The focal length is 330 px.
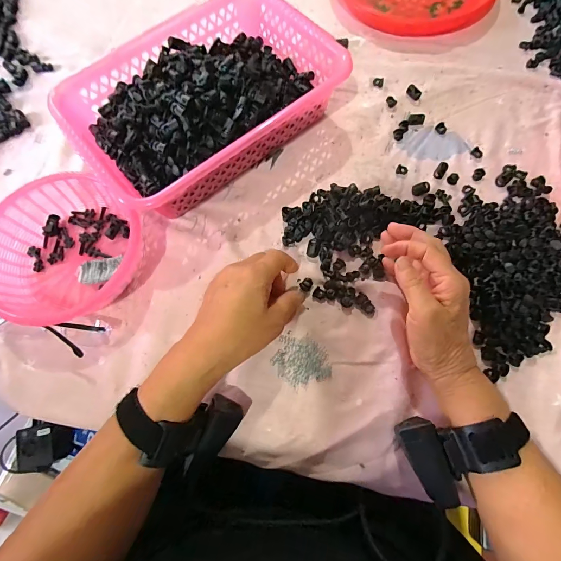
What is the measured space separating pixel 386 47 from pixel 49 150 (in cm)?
49.3

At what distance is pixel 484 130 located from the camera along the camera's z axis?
422 mm

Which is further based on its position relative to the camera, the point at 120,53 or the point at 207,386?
the point at 120,53

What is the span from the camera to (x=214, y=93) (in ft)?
1.22

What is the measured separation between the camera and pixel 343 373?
332 mm

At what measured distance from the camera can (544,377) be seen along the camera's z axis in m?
0.31

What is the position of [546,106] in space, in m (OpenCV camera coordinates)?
(0.357, -0.232, 0.427)

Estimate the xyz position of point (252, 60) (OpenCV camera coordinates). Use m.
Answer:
(-0.037, -0.300, 0.461)

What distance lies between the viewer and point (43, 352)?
0.36 metres

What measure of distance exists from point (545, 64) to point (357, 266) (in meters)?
0.41

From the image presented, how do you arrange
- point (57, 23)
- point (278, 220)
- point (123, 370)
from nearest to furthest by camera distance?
1. point (123, 370)
2. point (278, 220)
3. point (57, 23)

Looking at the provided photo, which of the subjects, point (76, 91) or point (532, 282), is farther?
point (76, 91)

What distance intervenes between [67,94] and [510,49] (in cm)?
59.8

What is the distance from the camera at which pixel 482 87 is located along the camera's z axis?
44.4 cm

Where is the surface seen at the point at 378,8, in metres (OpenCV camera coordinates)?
(0.155, -0.421, 0.515)

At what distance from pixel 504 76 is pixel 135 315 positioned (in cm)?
57.6

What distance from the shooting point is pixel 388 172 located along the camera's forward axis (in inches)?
16.17

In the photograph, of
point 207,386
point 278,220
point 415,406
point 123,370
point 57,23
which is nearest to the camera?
point 207,386

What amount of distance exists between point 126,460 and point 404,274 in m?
0.28

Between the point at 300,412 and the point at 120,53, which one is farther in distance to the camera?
the point at 120,53

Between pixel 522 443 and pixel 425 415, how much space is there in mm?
82

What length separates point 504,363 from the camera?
31.9 cm

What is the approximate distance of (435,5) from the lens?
1.654ft
